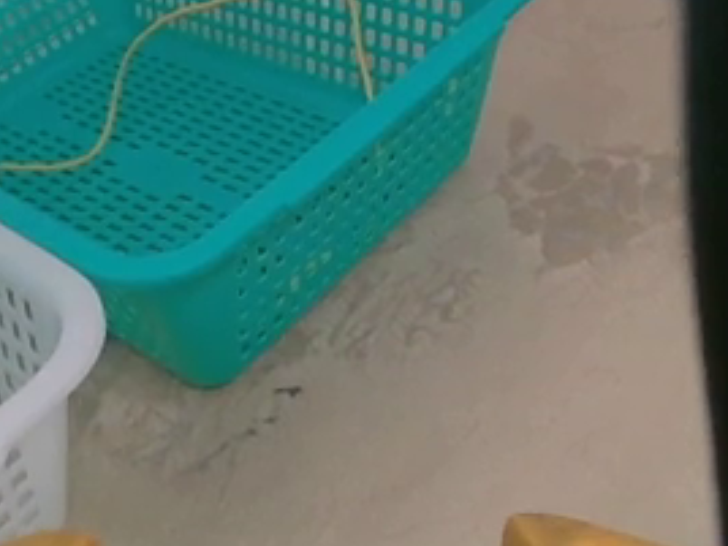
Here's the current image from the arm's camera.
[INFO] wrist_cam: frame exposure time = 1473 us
Input: please estimate depth for the teal basket located at column 243, row 283
A rough figure will do. Reply in plain English.
Output: Somewhere near 40 cm.
Input: What's the camera's distance to point column 91, row 430? A rough figure will do. Reply in plain English.
Output: 44 cm, roughly.
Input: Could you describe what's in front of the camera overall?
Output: A teal plastic basket with perforated sides sits on a worn, beige-grey floor, with a pale yellow cord draped inside it. Part of a white basket shows at the left, and a dark blurry shape runs down the right edge. Yellow-orange tips, probably the gripper's, poke in at the bottom.
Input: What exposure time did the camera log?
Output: 1473 us
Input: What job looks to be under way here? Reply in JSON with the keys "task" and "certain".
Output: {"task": "possibly handling baskets or a cord", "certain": false}
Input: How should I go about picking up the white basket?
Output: Grip it by its rim
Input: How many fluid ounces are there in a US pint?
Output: 16 fluid ounces
Input: Estimate, in the real 3D scene, the distance from point column 156, row 44 to point column 6, row 346. A rough figure will do. Reply in plain English.
Output: It comes to 32 cm.
